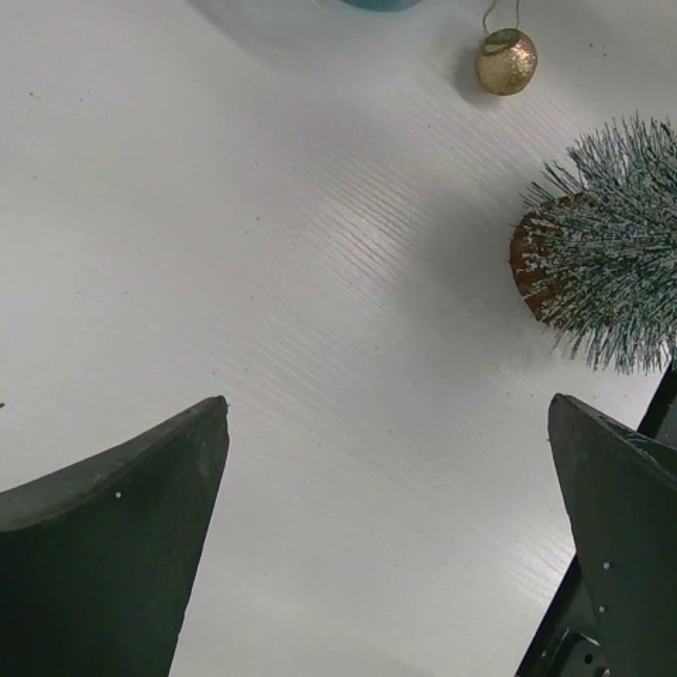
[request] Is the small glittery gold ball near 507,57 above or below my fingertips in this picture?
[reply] above
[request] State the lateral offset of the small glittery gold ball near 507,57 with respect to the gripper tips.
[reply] right by 7.0 centimetres
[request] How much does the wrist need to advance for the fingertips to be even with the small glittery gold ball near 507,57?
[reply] 25.6 centimetres
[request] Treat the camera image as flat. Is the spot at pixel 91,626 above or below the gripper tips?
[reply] below
